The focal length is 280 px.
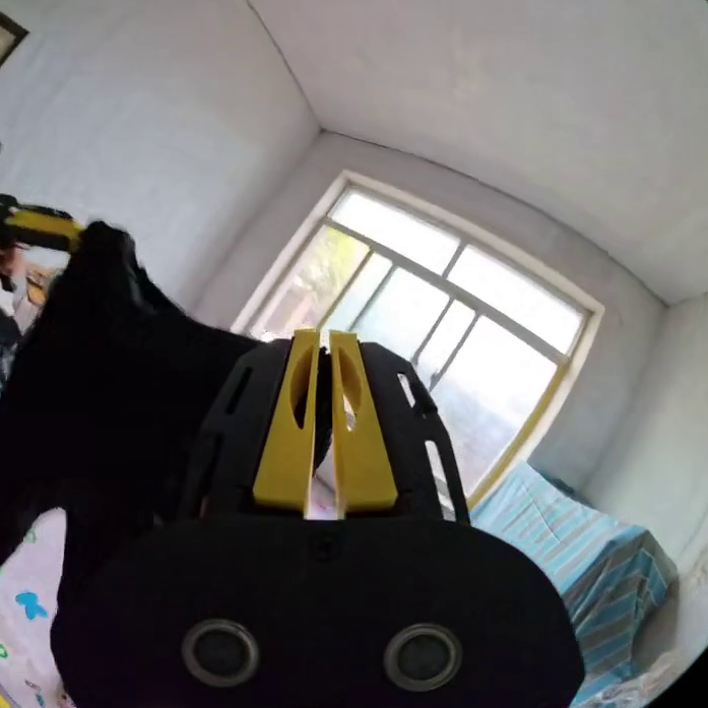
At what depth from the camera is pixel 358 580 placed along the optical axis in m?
0.043

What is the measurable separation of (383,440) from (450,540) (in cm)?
3.2

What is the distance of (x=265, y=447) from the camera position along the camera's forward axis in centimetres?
7.0

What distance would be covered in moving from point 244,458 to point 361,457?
30mm

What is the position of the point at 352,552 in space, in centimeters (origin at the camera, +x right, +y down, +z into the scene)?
(0.1, 3.8, 4.7)

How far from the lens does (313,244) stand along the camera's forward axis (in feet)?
8.768

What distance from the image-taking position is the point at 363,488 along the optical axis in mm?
66

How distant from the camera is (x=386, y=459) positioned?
2.85 inches

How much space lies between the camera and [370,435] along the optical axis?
0.255 feet

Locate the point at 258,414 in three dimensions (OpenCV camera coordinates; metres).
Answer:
(-0.027, 0.018, 0.077)

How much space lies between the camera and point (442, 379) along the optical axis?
89.36 inches

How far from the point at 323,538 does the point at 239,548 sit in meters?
0.016

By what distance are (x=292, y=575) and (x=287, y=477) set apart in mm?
25

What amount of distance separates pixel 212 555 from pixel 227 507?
1.5 centimetres

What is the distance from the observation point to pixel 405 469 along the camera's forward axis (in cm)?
7.0

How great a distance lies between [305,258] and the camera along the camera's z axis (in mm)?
2683

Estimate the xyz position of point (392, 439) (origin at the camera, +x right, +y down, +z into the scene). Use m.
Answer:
(0.011, 0.023, 0.077)
